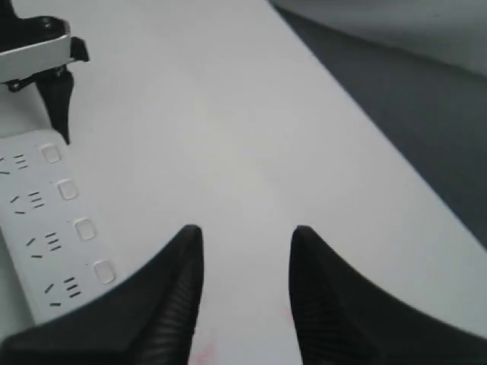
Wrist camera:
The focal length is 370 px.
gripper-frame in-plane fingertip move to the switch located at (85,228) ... 13.0 centimeters left and 8.4 centimeters down.
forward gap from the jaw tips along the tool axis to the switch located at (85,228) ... 17.6 centimeters.
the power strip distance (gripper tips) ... 23.1 centimeters.
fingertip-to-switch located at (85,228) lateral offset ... 13.0 centimeters left.
